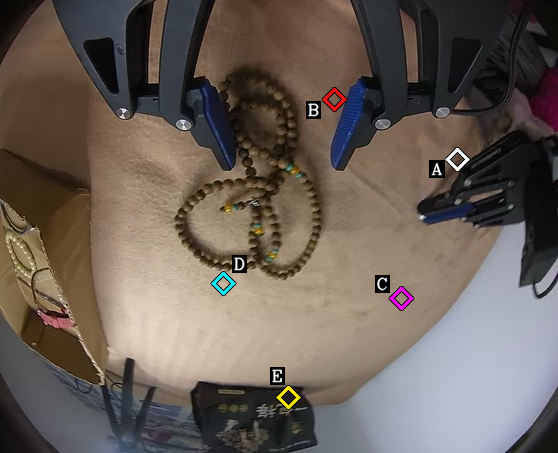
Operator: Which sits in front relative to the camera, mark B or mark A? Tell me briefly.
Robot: Mark B is in front.
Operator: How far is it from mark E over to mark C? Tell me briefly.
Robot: Close to 29.4 cm.
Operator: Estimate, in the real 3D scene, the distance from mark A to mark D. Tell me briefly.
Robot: approx 28.1 cm
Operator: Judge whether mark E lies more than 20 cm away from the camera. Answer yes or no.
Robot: Yes.
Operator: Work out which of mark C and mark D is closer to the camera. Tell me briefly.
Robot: Mark D is nearer.
